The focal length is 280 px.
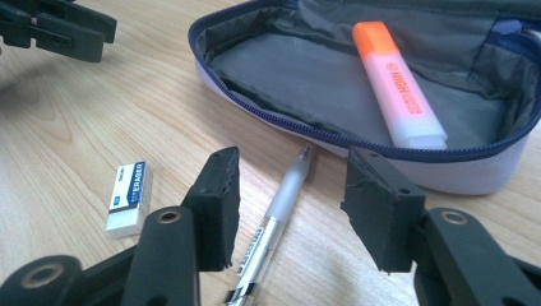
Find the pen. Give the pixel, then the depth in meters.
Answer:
[276, 222], 0.137 meters

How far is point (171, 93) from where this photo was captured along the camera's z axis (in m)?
0.23

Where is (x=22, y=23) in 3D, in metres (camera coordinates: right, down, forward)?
(-0.167, -0.087, 0.186)

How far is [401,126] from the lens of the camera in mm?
148

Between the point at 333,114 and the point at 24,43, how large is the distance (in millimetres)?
224

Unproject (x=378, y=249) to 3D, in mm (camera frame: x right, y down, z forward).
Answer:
(30, 27, 76)

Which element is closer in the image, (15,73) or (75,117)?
(75,117)

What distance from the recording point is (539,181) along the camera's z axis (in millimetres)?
143

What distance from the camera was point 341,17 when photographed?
0.767ft

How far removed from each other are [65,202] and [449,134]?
0.23m

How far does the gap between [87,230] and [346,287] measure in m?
0.14

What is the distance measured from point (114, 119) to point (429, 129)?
21.9 centimetres

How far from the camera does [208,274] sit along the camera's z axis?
0.13 metres

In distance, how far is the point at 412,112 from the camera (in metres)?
0.15

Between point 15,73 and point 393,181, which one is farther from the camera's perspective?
point 15,73

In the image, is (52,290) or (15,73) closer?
(52,290)

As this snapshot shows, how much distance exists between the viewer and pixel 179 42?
28.5 cm

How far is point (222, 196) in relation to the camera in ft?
0.24
